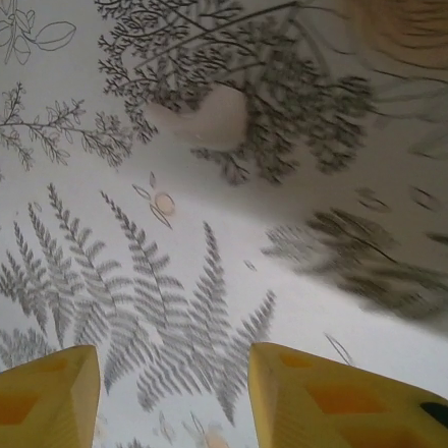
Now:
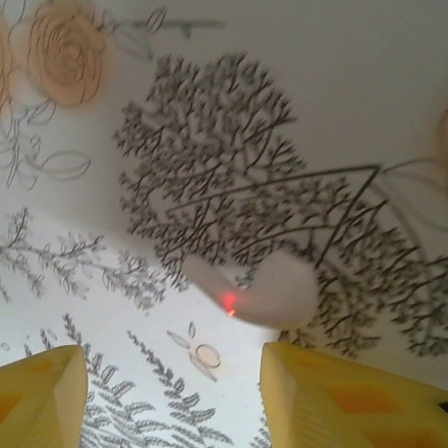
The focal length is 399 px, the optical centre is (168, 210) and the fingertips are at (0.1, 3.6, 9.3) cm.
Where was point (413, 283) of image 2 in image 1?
[321, 107]
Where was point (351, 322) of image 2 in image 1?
[276, 150]
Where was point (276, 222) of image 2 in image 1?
[220, 65]
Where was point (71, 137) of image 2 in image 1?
[60, 8]
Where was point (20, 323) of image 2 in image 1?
[11, 200]
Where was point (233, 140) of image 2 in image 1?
out of view
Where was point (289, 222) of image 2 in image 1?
[230, 63]
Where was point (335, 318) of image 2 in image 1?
[264, 149]
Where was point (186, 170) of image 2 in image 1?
[152, 26]
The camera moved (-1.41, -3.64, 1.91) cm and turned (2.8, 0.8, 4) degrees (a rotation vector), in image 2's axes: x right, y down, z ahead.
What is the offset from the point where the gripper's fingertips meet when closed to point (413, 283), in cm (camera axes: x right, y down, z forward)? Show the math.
Same point in image 1: (321, 107)
Lens distortion: small
Without the rotation = (321, 107) rotated by (-2.8, -0.8, -4) degrees = (306, 118)
Disparity in y = 118 - 283 = -165 px
Pixels from centre = 118 - 210 = -92 px
Depth = (focal length * move down - pixels from centre * move ahead) / disparity = (399 * (-3.64) - (-92) * 1.91) / (-165) = (-1452.36 - (-175.72)) / (-165) = -1276.64 / (-165) = 7.7 cm
Right of the camera = (x - centre x) * depth / focal length = (413 - 168) * 7.7 / 399 = 4.7 cm
Down from the camera = (y - centre y) * depth / focal length = (283 - 210) * 7.7 / 399 = 1.4 cm
Offset = (right, down, depth) - fingertips = (4.7, 1.4, 7.7) - (0.1, 3.6, 9.3) = (4.6, -2.2, -1.6) cm
Between the fingers? no
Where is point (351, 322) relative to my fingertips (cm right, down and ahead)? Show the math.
Same point in image 1: (276, 150)
Lens distortion: small
Without the rotation = (276, 150) rotated by (-2.8, -0.8, -4) degrees = (266, 163)
Disparity in y = 163 - 322 = -159 px
Pixels from centre = 163 - 210 = -47 px
Depth = (focal length * move down - pixels from centre * move ahead) / disparity = (399 * (-3.64) - (-47) * 1.91) / (-159) = (-1452.36 - (-89.77)) / (-159) = -1362.59 / (-159) = 8.6 cm
Right of the camera = (x - centre x) * depth / focal length = (351 - 168) * 8.6 / 399 = 3.9 cm
Down from the camera = (y - centre y) * depth / focal length = (322 - 210) * 8.6 / 399 = 2.4 cm
Offset = (right, down, depth) - fingertips = (3.9, 2.4, 8.6) - (0.1, 3.6, 9.3) = (3.8, -1.2, -0.7) cm
Between the fingers? maybe
